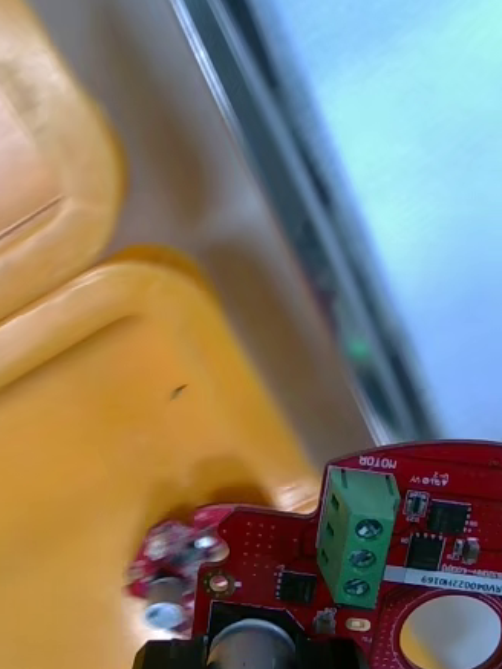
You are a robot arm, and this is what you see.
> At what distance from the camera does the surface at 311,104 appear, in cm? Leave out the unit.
20.6
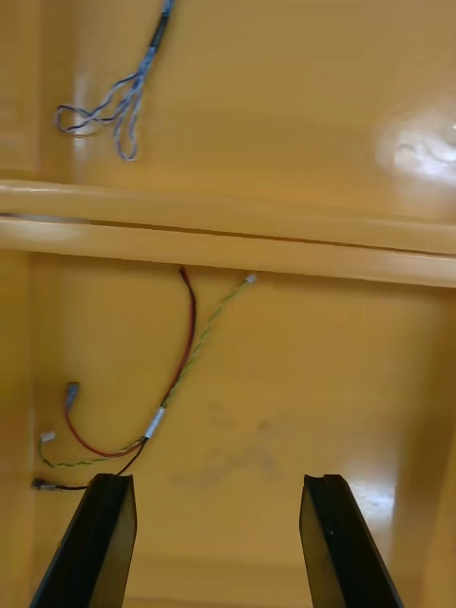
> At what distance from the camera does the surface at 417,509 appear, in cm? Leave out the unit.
27.7
